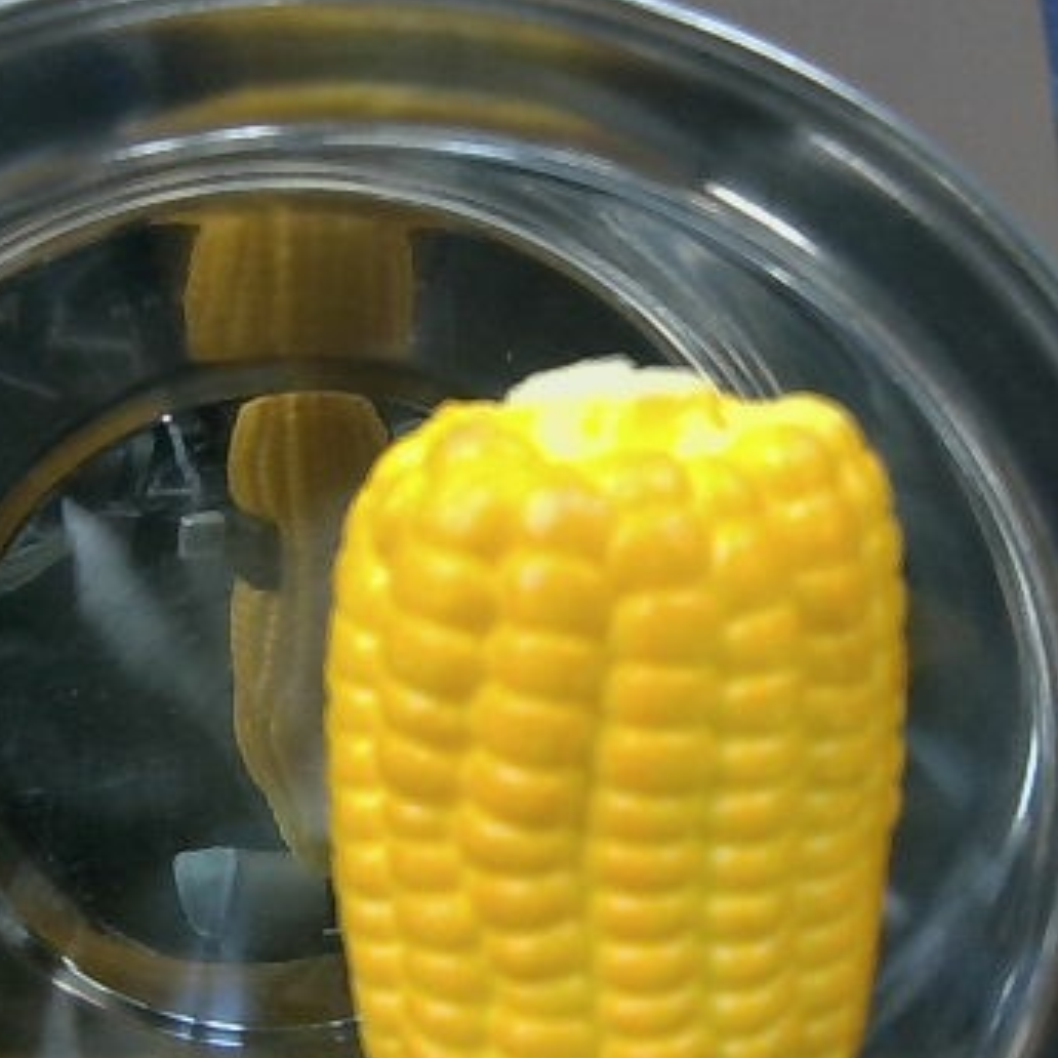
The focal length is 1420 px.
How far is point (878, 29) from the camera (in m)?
0.294
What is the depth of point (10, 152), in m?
0.148
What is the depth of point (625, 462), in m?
0.102
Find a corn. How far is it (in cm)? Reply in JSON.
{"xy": [616, 659], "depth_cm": 9.9}
